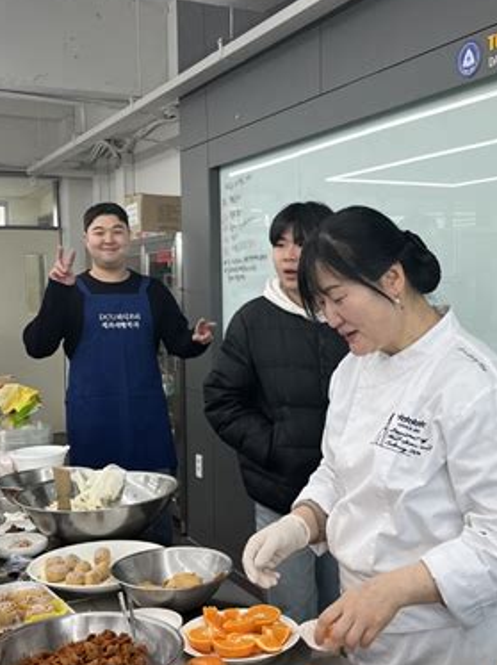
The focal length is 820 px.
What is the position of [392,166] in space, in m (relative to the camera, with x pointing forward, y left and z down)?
(3.31, -0.59, -0.67)

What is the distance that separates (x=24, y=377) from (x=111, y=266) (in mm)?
6099

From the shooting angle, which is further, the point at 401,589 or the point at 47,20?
the point at 47,20

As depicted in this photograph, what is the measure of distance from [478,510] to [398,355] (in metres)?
0.38

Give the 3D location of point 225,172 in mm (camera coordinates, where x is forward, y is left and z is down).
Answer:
(4906, 134, -952)

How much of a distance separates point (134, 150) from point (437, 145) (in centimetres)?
581

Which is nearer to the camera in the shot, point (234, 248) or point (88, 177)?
point (234, 248)

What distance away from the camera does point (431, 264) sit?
1.76m

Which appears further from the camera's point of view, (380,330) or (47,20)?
(47,20)

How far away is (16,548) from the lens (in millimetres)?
2169

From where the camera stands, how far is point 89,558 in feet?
6.77

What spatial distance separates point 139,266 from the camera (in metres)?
6.15

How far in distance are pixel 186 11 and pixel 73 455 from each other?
3.20 m

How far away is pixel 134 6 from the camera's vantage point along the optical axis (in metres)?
6.58

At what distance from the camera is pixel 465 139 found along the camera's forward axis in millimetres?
2874

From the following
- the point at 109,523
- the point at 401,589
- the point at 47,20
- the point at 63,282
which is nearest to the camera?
the point at 401,589

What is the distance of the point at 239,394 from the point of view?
9.61 ft

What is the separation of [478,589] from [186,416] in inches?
159

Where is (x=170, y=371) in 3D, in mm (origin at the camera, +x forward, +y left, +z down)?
(5735, 538, 271)

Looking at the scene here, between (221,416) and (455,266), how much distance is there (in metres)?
1.01

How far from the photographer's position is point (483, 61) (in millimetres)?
2688

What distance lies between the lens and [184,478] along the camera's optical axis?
5.57m

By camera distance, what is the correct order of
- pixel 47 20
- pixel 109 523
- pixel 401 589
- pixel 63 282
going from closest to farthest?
pixel 401 589 < pixel 109 523 < pixel 63 282 < pixel 47 20
